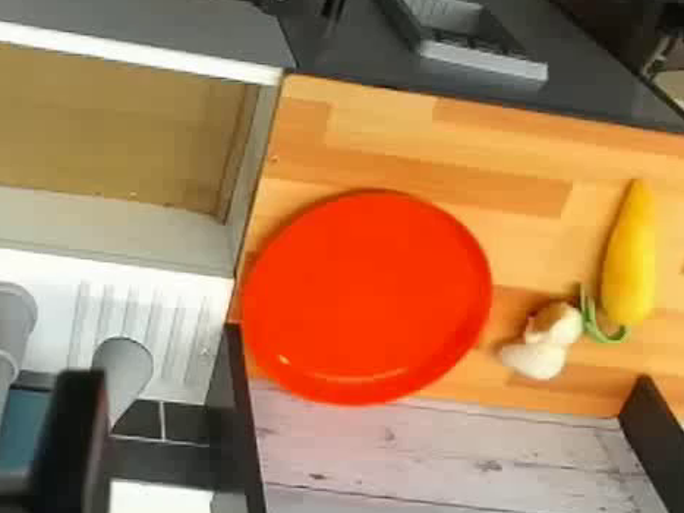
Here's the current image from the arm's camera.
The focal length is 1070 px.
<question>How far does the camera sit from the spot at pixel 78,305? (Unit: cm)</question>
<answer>Roughly 77.2 cm.</answer>
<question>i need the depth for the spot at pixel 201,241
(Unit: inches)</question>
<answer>About 32.5 in.</answer>
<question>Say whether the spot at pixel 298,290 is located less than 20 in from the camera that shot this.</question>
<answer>no</answer>
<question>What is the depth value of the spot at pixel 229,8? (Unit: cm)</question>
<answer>81.2 cm, roughly.</answer>
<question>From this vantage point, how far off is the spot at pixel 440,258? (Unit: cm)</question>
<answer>79.2 cm.</answer>
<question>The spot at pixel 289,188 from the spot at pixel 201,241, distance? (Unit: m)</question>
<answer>0.109 m</answer>
